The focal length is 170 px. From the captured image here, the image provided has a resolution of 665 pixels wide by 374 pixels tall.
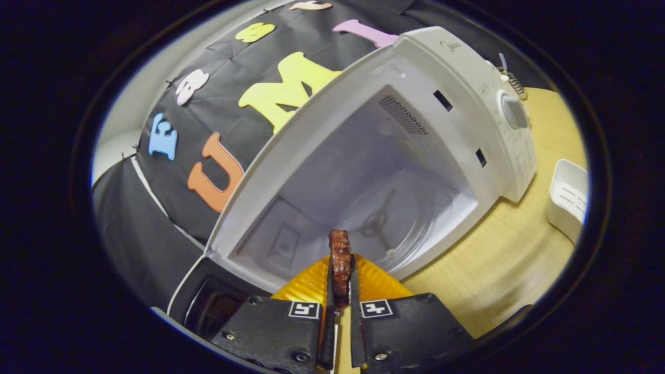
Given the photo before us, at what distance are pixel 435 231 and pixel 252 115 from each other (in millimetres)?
691

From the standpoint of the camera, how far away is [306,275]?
0.337ft

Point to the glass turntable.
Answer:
[395,223]

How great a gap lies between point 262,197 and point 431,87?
16.8 cm

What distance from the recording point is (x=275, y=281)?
0.17 m

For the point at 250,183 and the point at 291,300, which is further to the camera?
the point at 250,183

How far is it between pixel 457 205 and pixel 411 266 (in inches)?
4.20

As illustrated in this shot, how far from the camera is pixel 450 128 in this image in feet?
0.35

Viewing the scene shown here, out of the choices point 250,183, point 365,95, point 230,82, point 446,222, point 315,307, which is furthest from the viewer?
point 230,82

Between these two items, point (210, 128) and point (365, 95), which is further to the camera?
point (210, 128)

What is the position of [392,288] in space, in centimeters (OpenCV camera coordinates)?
(3.5, 6.7, 8.0)

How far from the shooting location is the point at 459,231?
158 mm

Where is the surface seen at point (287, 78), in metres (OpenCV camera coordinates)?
(-0.187, -0.505, 0.489)

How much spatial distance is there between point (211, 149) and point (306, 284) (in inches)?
29.36

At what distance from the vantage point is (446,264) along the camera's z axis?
0.16 m

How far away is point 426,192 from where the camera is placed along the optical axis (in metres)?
0.23

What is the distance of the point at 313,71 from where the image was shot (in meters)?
0.48

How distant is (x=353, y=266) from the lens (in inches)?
4.53
